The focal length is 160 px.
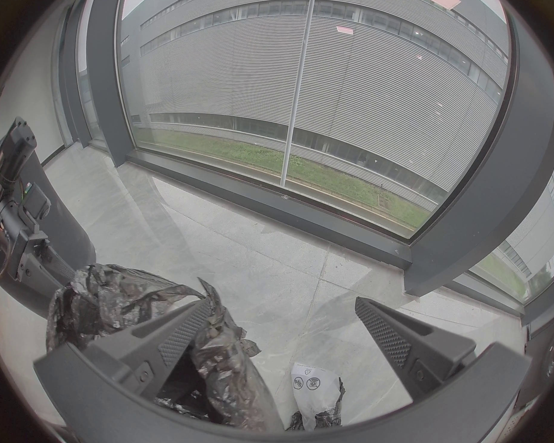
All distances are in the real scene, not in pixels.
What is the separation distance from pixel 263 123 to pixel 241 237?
0.32 meters

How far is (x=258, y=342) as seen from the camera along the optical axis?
263 millimetres

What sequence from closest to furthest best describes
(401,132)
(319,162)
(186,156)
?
(401,132), (319,162), (186,156)

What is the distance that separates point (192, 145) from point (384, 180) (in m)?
0.66

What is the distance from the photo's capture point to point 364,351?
25.1 cm

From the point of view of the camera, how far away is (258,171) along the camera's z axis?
49.5cm

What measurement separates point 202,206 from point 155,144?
50.2cm

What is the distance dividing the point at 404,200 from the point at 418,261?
178mm

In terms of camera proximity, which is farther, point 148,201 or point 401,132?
point 148,201

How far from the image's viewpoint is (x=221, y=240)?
41.1cm

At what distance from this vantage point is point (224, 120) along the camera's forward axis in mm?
411

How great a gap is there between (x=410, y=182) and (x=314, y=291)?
14.49 inches

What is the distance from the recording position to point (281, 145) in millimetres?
410

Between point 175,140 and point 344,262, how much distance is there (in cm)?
77.7

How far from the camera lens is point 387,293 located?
0.34 meters

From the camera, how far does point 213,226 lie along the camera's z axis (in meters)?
0.44

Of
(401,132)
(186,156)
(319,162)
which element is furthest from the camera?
(186,156)

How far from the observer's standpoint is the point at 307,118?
330mm

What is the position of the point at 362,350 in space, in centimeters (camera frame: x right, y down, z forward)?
(18.9, 28.5, 25.3)

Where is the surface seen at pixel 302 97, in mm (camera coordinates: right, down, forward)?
(59, -286, 300)

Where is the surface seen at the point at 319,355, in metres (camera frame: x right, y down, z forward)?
(0.087, 0.274, 0.250)

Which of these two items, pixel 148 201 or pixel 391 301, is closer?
pixel 391 301
